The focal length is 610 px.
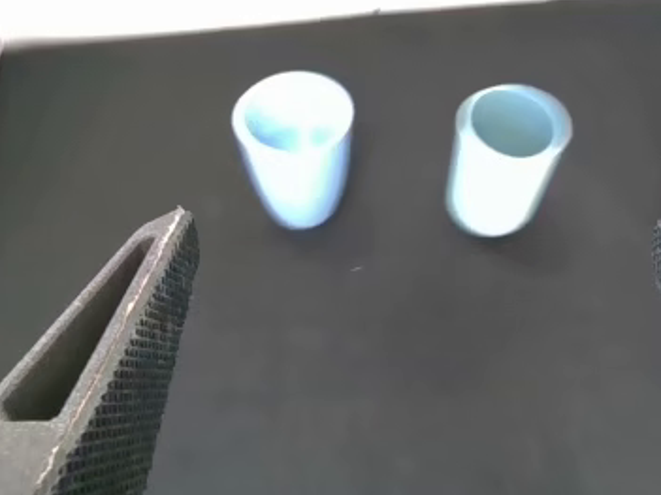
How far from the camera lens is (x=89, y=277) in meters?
0.479

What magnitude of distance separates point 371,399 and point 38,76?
463mm

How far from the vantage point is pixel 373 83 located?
57.8cm

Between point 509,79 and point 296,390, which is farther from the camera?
point 509,79

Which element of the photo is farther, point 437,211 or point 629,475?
point 437,211

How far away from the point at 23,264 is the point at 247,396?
217mm

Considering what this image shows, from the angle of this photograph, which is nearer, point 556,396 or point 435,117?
point 556,396

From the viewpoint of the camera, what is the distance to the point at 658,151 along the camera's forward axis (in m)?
0.520

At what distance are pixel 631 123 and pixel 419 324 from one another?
0.288 meters

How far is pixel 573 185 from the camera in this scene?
1.654 ft

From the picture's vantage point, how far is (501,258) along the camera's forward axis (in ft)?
1.536

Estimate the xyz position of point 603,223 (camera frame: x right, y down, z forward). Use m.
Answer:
(0.223, -0.020, 0.481)

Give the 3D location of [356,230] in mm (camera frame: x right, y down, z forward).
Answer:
(22, -13, 490)

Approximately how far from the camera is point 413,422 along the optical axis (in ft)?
1.308

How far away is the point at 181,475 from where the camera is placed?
38.8 cm

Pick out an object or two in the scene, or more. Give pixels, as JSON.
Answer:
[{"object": "light blue cup", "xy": [294, 147]}, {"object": "teal-green cup", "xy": [505, 155]}]

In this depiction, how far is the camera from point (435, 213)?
0.496 meters

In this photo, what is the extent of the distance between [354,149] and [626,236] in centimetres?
23.7
